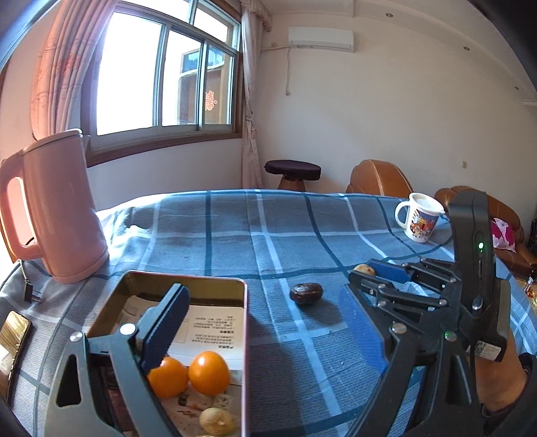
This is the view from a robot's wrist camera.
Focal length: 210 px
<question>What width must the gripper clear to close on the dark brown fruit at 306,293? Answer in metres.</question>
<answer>The width across the dark brown fruit at 306,293 works out to 0.041 metres.</answer>
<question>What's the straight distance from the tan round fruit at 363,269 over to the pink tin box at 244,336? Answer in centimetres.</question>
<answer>Measured point to point, the tan round fruit at 363,269 and the pink tin box at 244,336 are 14.3 centimetres apart.</answer>
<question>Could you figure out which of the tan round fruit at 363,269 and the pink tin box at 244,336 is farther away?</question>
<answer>Of the tan round fruit at 363,269 and the pink tin box at 244,336, the one farther from the camera is the tan round fruit.</answer>
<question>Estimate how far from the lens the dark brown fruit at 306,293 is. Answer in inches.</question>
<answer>From the lens, the dark brown fruit at 306,293 is about 9.1 inches away.</answer>
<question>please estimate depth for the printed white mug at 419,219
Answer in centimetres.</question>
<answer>The estimated depth of the printed white mug at 419,219 from the camera is 37.6 centimetres.</answer>
